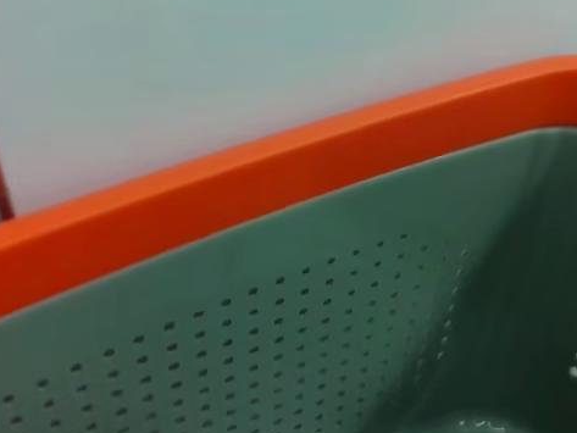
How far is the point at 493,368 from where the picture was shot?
0.345m

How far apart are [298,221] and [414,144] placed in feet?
0.150

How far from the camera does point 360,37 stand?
0.226 meters

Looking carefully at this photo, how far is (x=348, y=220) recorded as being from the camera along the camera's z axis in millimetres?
248

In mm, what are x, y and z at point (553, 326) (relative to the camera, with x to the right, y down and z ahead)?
(112, 47, 319)

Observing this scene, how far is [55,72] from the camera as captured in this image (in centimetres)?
18.3

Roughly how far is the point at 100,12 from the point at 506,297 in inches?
8.33

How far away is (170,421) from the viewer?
264 millimetres

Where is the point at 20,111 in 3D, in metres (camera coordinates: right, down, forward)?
(-0.066, -0.026, 0.184)

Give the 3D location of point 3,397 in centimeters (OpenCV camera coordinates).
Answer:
(-8.2, 5.2, 21.3)

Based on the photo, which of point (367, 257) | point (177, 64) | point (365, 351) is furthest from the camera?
point (365, 351)

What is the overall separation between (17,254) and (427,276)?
0.162 meters

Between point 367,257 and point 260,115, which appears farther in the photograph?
point 367,257

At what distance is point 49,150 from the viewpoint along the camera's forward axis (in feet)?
0.639

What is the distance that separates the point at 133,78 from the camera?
0.195 m

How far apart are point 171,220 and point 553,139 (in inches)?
5.68

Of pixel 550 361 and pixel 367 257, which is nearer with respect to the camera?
pixel 367 257

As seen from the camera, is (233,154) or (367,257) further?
(367,257)

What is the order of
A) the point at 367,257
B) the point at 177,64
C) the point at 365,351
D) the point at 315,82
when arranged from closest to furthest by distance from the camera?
the point at 177,64 < the point at 315,82 < the point at 367,257 < the point at 365,351

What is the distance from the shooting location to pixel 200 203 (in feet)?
0.691

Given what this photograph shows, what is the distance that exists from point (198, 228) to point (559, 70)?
0.134 m

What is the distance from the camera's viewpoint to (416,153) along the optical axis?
0.804ft

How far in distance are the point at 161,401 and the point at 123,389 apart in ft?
0.063
